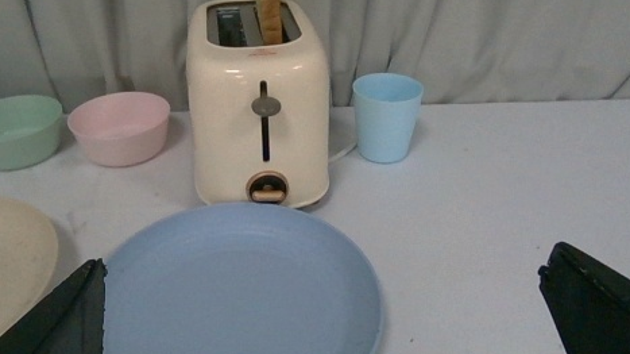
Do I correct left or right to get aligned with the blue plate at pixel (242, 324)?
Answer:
left
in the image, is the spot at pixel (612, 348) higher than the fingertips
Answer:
no
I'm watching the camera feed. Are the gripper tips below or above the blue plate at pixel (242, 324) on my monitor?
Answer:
above
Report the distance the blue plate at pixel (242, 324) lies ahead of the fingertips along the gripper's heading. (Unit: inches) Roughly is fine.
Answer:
8
